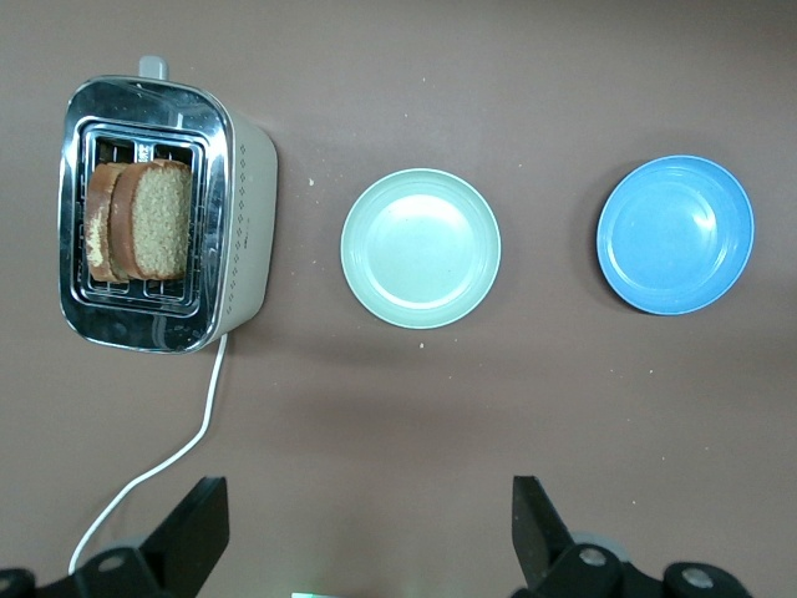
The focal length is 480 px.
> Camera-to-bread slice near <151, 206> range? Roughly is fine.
around 410 millimeters
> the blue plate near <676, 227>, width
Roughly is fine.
around 198 millimeters
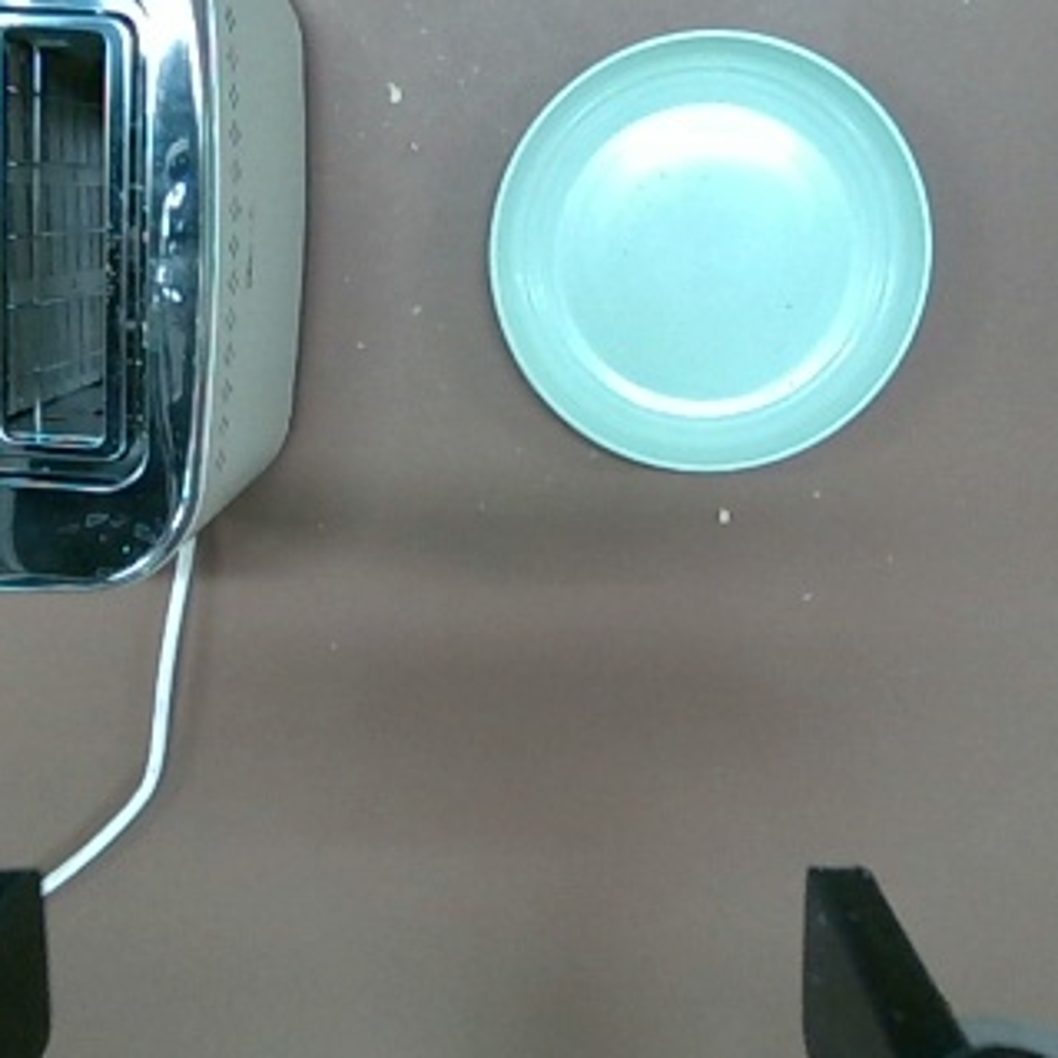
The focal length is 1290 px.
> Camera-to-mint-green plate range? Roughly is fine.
around 594 millimeters
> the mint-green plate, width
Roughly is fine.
around 198 millimeters
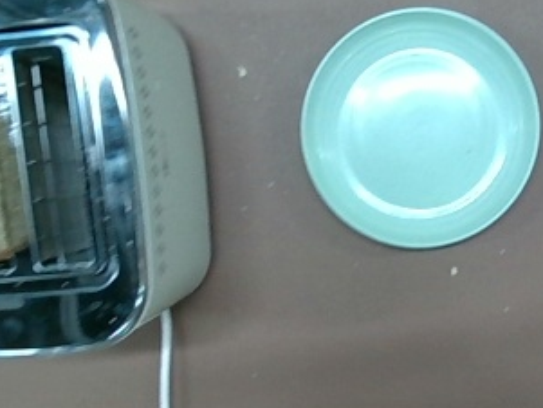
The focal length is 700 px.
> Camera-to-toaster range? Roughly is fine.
around 430 millimeters
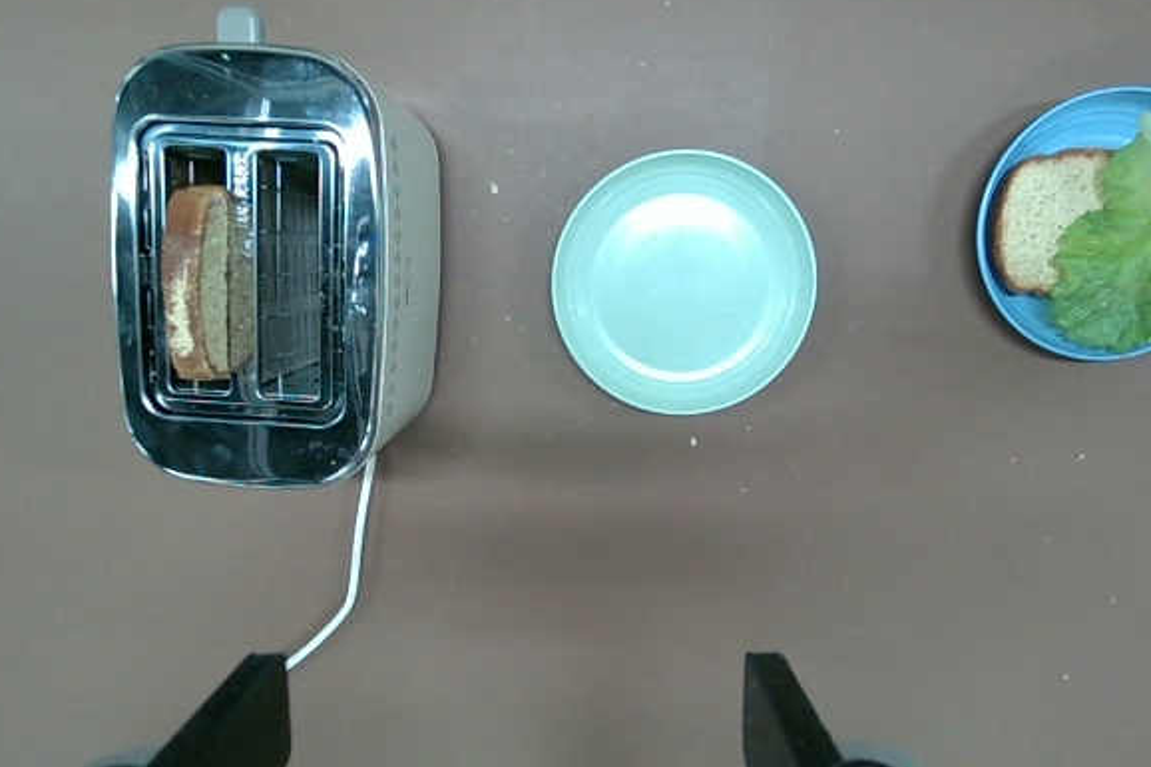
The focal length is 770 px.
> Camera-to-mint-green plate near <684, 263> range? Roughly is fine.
around 595 millimeters
